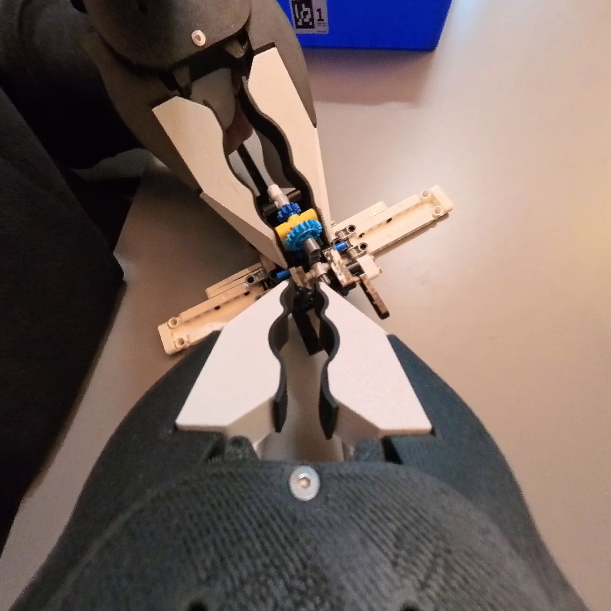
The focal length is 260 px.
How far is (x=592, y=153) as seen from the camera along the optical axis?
0.640ft

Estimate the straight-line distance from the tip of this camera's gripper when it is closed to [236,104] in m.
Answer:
0.120

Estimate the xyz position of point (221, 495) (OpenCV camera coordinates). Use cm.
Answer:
(-1.6, 3.5, 4.8)

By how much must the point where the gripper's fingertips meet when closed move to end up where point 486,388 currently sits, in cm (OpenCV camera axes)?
(10.8, 6.4, 0.0)

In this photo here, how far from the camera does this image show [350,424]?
7.0 cm

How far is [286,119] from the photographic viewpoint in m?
0.139

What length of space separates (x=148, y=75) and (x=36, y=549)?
27.7 cm

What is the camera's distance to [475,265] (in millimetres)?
179

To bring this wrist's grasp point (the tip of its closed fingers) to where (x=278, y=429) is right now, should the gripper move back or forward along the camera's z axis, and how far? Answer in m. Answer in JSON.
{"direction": "back", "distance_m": 0.075}

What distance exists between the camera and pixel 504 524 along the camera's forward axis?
0.048 m

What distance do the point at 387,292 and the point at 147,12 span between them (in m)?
0.189

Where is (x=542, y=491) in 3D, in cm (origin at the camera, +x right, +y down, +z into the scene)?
(12.3, 9.6, 13.3)

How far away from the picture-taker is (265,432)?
0.238 feet

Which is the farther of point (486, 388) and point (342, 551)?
point (486, 388)

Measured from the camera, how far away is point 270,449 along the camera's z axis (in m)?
0.159

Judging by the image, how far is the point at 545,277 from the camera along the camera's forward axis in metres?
0.169

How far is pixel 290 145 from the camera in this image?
142 millimetres

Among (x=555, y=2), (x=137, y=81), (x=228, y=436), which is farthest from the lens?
(x=555, y=2)

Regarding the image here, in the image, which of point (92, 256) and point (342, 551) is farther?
point (92, 256)

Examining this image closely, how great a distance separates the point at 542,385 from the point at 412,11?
0.334 m

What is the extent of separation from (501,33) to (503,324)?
0.996 feet

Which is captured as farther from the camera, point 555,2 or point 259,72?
point 555,2

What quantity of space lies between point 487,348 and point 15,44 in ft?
1.232

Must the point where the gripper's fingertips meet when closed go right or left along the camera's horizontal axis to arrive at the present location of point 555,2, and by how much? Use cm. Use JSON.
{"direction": "right", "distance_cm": 25.1}

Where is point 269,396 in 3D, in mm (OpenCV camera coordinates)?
(-10, 25, 71)

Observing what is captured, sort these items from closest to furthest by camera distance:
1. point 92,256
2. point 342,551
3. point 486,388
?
point 342,551 → point 486,388 → point 92,256

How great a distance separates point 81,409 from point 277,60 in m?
0.256
